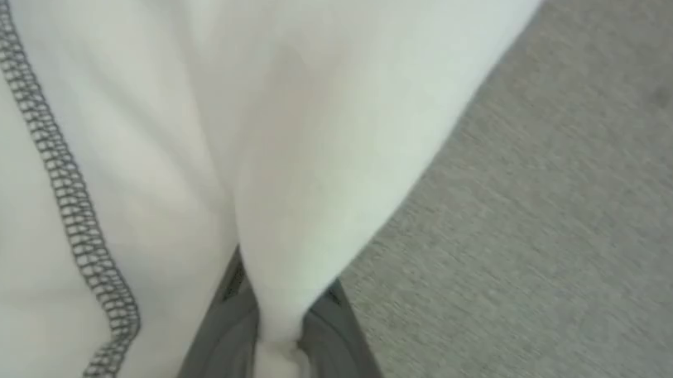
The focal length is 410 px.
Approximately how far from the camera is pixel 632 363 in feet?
0.43

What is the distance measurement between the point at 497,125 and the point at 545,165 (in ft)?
0.06

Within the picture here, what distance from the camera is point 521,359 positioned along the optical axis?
0.408 feet

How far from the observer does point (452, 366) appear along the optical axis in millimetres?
120

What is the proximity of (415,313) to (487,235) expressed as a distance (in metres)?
0.03

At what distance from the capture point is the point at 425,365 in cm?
11.8

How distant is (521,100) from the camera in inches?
5.01

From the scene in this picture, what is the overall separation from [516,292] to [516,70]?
0.06 m

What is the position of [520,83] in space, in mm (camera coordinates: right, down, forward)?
(51, -30, 127)

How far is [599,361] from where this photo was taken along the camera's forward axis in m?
0.13

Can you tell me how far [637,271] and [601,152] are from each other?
3.7cm

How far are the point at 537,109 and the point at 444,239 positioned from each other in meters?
0.05

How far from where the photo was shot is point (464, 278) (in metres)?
0.12

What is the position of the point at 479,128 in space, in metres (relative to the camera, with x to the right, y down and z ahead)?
(0.039, -0.017, 0.124)

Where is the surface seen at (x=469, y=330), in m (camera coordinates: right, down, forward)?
(0.037, 0.040, 0.121)

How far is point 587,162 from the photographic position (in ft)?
0.43

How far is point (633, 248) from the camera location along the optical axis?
0.13m

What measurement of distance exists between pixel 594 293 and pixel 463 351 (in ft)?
0.14
